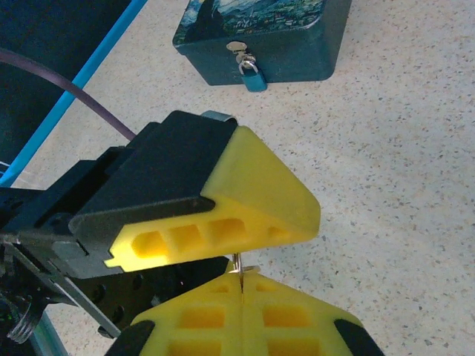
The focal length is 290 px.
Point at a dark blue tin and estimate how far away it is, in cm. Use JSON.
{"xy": [282, 44], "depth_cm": 27.7}
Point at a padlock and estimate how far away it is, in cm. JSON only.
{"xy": [251, 72], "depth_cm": 32.2}
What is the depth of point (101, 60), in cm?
57.8
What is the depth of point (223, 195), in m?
0.072
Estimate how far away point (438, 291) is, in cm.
20.1
